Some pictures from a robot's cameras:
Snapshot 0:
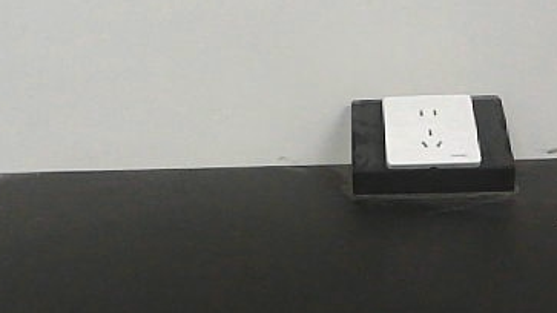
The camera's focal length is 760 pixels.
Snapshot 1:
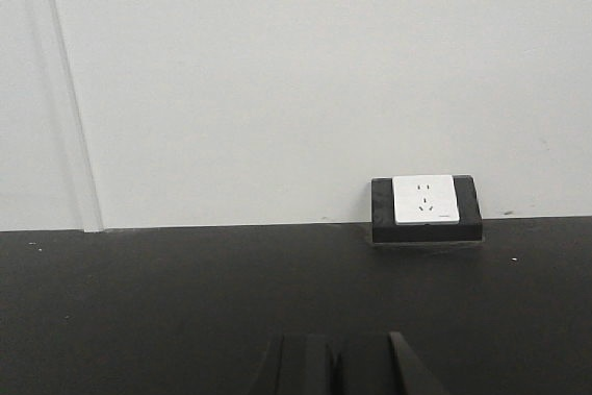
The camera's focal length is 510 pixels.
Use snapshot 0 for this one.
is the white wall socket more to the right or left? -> right
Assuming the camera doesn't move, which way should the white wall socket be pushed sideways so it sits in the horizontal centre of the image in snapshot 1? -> left
